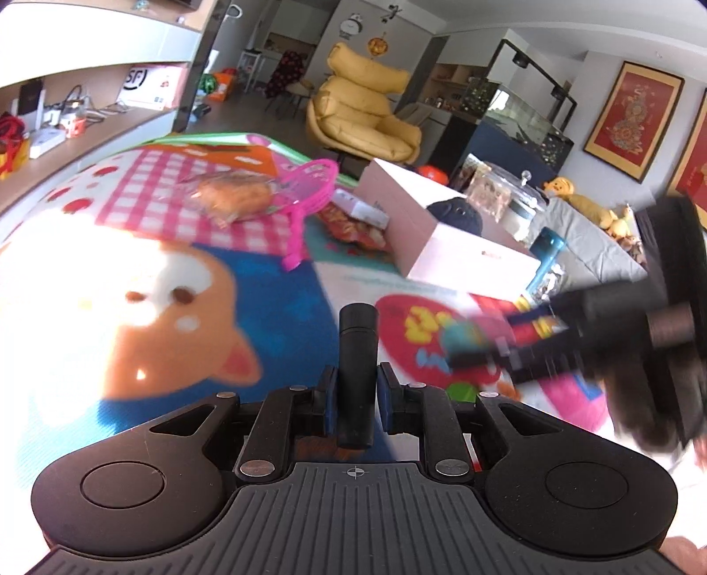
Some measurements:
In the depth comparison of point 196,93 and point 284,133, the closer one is point 196,93.
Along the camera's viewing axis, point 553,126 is 2.14 m out.
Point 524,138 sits 2.16 m from the camera.
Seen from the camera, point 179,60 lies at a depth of 1.28 m.
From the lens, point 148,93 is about 1.30 m away.
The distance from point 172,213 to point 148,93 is 1.76 m.
